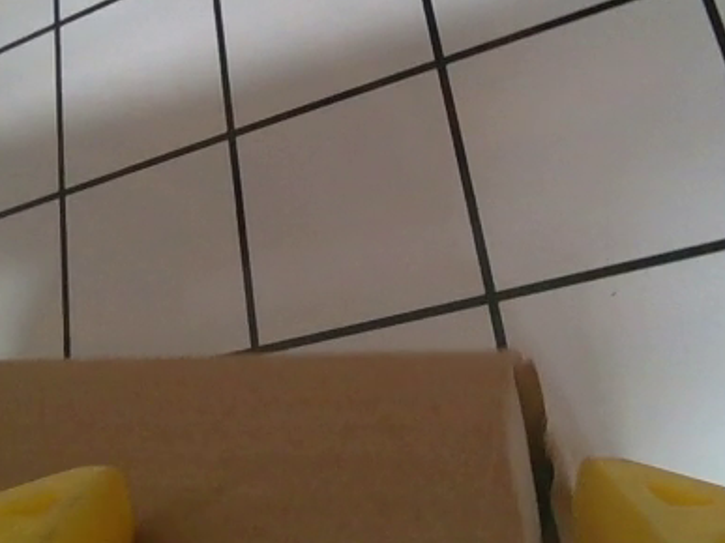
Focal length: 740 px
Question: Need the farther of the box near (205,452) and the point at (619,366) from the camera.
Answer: The point at (619,366)

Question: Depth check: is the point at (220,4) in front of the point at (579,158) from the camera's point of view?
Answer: No

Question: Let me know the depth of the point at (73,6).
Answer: 38.8 centimeters

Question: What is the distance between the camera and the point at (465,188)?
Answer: 28.7 centimeters

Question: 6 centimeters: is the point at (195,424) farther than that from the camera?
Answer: Yes

